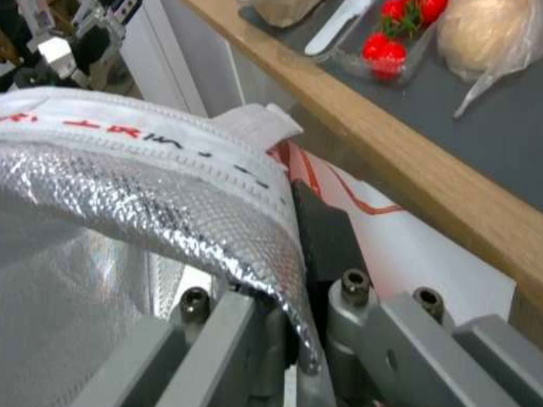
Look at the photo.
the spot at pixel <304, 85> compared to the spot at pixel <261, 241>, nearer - the spot at pixel <261, 241>
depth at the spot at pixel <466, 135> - 29.4 cm
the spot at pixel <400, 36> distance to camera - 38.9 cm
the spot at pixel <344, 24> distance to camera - 45.5 cm
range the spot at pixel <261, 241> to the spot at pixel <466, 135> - 26.7 cm
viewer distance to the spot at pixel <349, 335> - 9.0 cm
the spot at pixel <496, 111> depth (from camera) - 29.6 cm
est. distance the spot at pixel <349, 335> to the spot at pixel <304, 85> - 35.5 cm
